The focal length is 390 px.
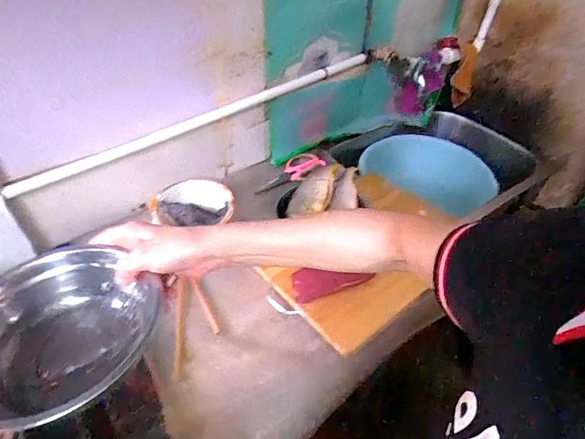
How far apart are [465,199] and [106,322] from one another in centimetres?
113.0

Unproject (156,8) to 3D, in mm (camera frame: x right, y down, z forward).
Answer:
(-227, -351, 642)

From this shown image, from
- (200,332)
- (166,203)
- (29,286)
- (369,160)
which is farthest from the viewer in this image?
(369,160)

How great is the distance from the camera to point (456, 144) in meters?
1.183

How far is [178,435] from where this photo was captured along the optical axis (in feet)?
1.665

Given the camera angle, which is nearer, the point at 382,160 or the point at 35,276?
the point at 35,276

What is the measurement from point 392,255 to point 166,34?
21.81 inches

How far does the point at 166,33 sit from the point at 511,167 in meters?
1.032

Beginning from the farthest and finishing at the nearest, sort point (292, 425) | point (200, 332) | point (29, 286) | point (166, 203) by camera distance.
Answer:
point (166, 203)
point (200, 332)
point (292, 425)
point (29, 286)

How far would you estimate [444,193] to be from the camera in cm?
123.1

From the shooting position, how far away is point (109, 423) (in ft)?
1.629

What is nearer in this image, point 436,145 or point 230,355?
point 230,355

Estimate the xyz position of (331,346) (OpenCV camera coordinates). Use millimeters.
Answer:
(59, 192, 590)

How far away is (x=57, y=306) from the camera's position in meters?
0.386

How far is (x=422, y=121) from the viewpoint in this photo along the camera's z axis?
1.143 meters

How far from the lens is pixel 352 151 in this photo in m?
1.125

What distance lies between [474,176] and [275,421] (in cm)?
97.5

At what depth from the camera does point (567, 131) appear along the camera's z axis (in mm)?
1149

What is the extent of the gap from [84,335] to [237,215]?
52.8 cm

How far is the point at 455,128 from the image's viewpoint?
1.162m

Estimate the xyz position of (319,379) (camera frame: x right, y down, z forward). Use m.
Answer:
(0.039, 0.229, 0.563)

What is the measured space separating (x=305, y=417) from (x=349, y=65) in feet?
2.453

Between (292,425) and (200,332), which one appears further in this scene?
(200,332)
